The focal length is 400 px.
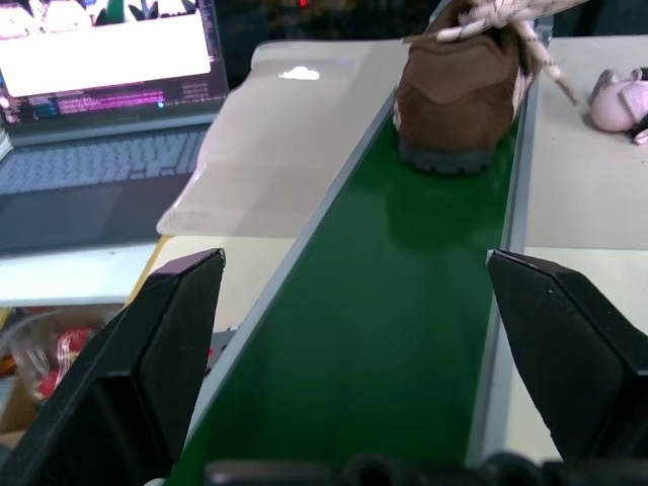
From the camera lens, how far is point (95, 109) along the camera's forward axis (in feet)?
1.70

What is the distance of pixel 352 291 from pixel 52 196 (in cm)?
43.7

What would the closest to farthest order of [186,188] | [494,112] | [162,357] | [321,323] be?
[162,357] → [321,323] → [494,112] → [186,188]

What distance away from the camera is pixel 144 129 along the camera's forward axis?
505 millimetres

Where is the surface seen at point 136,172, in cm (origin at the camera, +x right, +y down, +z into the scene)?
(-21.7, -8.3, 45.9)

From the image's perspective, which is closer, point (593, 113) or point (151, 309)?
point (151, 309)

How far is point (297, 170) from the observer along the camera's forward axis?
0.31 meters

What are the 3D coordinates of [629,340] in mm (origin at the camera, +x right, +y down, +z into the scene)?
(50, 16, 63)

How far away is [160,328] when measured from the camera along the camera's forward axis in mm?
66

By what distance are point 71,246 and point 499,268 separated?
0.40m

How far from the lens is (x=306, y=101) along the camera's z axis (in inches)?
15.37

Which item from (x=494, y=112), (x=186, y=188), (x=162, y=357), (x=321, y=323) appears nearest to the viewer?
(x=162, y=357)

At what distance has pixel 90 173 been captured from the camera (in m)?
0.47

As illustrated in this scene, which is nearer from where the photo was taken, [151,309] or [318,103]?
[151,309]

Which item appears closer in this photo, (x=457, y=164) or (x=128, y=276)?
(x=457, y=164)

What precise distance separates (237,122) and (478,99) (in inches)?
9.63

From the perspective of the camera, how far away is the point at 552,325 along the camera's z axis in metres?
0.08

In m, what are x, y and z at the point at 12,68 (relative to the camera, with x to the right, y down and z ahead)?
(-0.393, -0.223, 0.497)

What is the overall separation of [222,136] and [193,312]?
0.30 m

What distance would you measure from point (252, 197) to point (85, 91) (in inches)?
14.77

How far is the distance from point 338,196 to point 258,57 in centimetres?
37.3

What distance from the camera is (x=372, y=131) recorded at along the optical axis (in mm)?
226

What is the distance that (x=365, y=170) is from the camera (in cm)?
20.0
